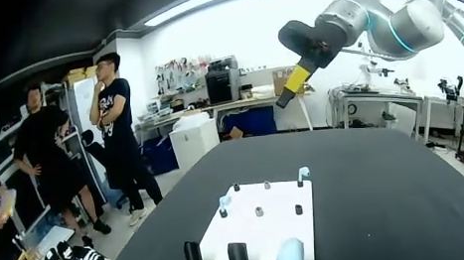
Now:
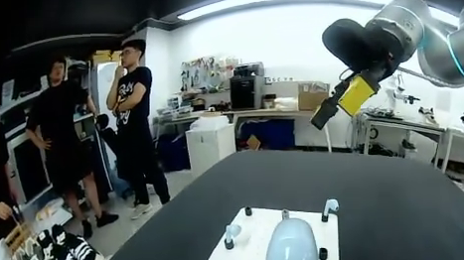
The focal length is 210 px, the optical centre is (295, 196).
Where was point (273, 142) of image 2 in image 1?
[255, 130]
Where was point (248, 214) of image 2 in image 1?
[237, 190]
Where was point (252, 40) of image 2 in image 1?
[222, 34]
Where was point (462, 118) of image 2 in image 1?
[439, 85]
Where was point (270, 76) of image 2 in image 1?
[244, 67]
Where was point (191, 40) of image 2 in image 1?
[160, 43]
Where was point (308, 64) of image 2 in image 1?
[279, 50]
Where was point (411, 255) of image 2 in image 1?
[377, 204]
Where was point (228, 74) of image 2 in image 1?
[202, 71]
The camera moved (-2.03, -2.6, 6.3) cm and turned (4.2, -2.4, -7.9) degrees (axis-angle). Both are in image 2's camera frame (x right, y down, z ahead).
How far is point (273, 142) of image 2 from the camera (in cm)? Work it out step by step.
Match in image 1: (255, 130)
Lens distortion: small
Without the rotation = (255, 130) rotated by (-4.2, 2.4, 7.9) degrees = (273, 143)
Disparity in y = 143 - 142 = 1 px, too small to triangulate
Depth by eye: about 267.3 cm
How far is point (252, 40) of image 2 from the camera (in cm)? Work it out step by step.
Match in image 1: (222, 34)
Lens distortion: too large to triangulate
Depth by eye: about 244.6 cm
